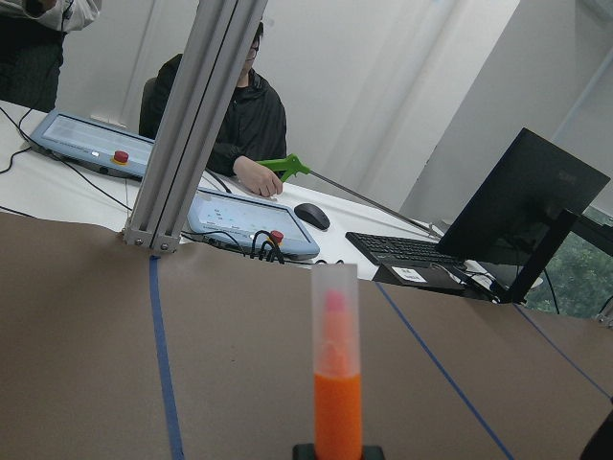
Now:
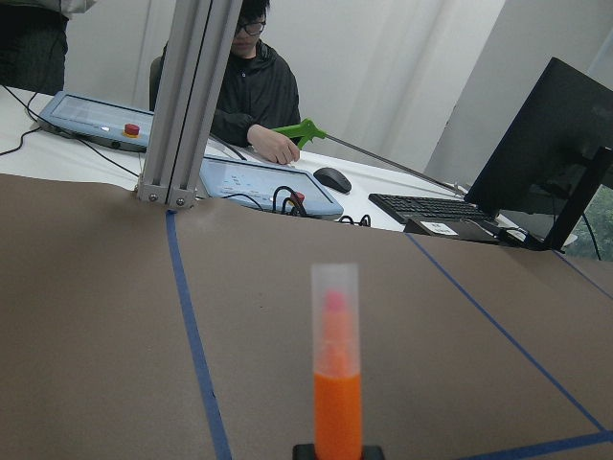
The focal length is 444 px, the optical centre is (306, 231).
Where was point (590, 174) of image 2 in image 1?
[553, 234]
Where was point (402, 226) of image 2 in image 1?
[374, 270]
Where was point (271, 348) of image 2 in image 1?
[239, 404]
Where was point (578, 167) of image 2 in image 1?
[543, 225]
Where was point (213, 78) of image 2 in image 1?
[206, 138]
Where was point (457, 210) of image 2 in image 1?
[429, 252]
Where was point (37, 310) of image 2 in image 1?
[23, 361]
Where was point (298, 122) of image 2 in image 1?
[283, 154]
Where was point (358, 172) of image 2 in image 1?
[338, 208]
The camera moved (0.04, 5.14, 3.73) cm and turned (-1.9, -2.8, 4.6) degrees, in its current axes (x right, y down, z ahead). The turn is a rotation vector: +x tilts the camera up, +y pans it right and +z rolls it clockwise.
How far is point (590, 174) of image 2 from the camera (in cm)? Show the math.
Same point in image 1: (553, 234)
Lens distortion: small
With the camera's turn undone = (553, 234) rotated by (1.9, 2.8, -4.6) degrees = (581, 198)
Shift in y = 198 − 174 = 24 px
Pixels from centre = 198 − 231 = -33 px
Depth = (focal length × move down − pixels from centre × move ahead) / shift = (444 × 5.14 − (-33) × 3.73) / 24 = (2282.16 − (-123.09)) / 24 = 2405.25 / 24 = 100.2 cm
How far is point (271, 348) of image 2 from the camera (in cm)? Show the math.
Same point in image 1: (239, 404)
Lens distortion: small
With the camera's turn undone = (239, 404) rotated by (1.9, 2.8, -4.6) degrees = (275, 390)
Shift in y = 390 − 348 = 42 px
Pixels from centre = 390 − 231 = 159 px
Depth = (focal length × move down − pixels from centre × move ahead) / shift = (444 × 5.14 − 159 × 3.73) / 42 = (2282.16 − 593.07) / 42 = 1689.09 / 42 = 40.2 cm
